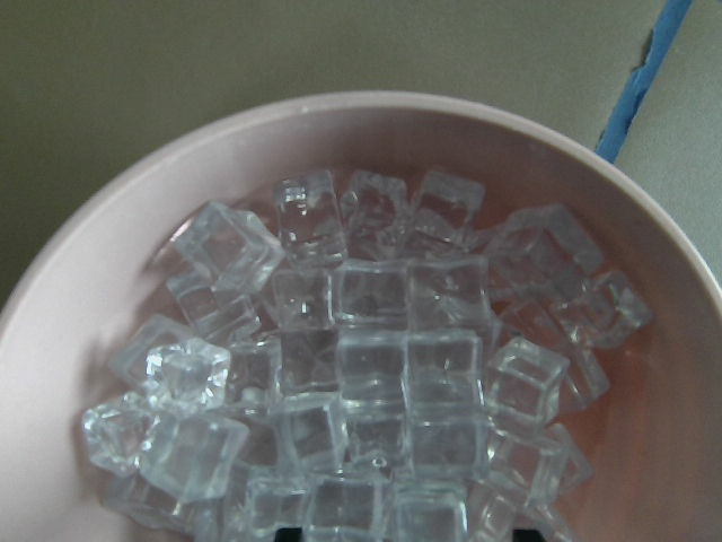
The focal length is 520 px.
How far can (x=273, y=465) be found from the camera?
0.555 ft

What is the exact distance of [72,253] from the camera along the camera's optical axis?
4.81 inches

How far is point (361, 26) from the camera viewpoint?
0.700ft

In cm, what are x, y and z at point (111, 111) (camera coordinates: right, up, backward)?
(-10.1, 6.4, -21.0)

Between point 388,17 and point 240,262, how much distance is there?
122 mm

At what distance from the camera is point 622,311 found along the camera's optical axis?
0.156m

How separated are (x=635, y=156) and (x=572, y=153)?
0.126 m

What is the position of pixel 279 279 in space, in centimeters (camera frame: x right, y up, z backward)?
(-2.7, -0.3, -16.8)

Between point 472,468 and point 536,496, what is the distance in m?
0.024

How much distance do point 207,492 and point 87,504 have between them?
3.9 cm

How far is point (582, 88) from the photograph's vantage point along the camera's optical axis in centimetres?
22.2

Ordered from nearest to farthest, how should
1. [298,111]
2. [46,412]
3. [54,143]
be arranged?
[298,111] < [46,412] < [54,143]

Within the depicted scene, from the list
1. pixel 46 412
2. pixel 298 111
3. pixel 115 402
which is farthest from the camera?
pixel 115 402

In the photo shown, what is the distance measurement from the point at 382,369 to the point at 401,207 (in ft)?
0.173

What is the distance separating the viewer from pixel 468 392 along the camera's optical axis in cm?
16.7

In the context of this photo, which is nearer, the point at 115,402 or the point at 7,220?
the point at 115,402

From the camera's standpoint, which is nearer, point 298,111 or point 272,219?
point 298,111

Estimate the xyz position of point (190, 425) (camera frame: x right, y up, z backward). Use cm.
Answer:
(-5.4, -4.9, -16.3)

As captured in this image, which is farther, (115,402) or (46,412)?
(115,402)

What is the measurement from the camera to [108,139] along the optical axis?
8.33 inches

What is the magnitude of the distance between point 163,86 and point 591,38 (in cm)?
17.9

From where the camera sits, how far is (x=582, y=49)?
0.220m

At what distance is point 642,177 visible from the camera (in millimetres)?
228
